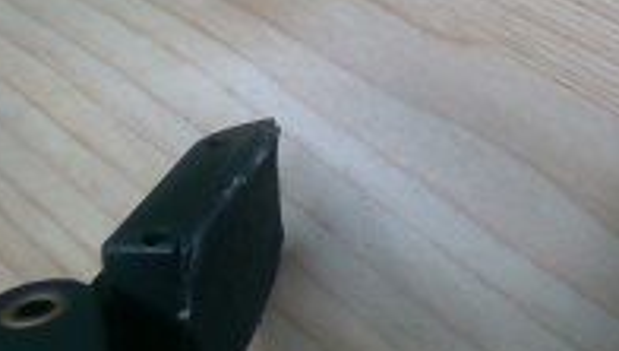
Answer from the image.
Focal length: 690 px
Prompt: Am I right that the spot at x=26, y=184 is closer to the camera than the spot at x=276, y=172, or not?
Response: no

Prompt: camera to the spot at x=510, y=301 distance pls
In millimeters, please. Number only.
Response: 100

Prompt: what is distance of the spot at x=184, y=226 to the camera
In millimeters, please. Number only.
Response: 67

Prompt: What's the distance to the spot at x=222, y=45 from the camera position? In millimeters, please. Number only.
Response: 129

